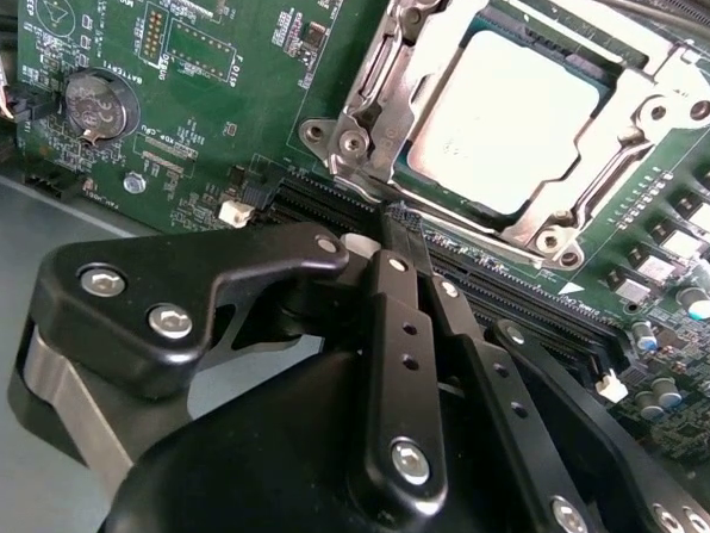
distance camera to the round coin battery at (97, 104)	0.147 metres.
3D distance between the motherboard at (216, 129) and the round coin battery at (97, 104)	0.037 metres.
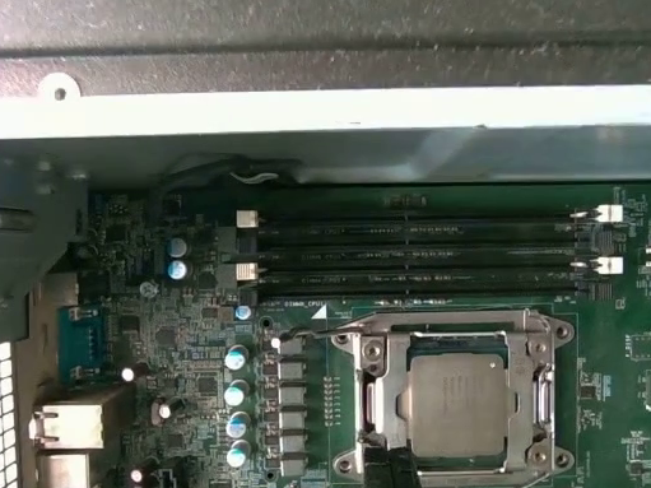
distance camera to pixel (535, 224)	0.206 metres.
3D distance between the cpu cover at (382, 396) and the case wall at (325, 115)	0.162 metres.
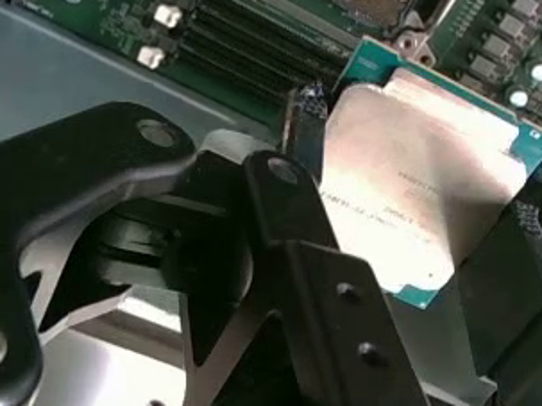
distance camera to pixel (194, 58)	0.319 metres.
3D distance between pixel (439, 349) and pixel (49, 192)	0.220 metres.
